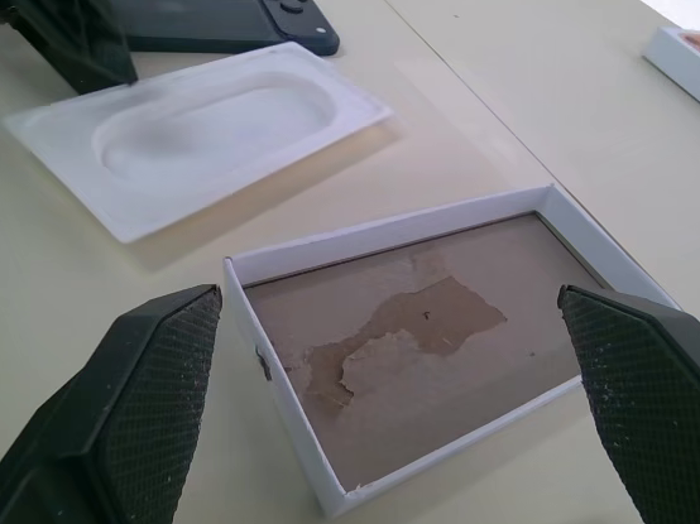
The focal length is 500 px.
| the surface at (392, 337) rearward offset from the surface at (119, 341) | 127 mm. |
| depth order the surface at (391, 291) vs the surface at (459, 230) - farther | The surface at (459, 230). |
| camera proximity the surface at (369, 157) vs the surface at (287, 351) | The surface at (287, 351). |
| the surface at (468, 349) depth from viewpoint | 201 mm. |
| the surface at (468, 349) to the surface at (119, 341) dist | 156 mm. |
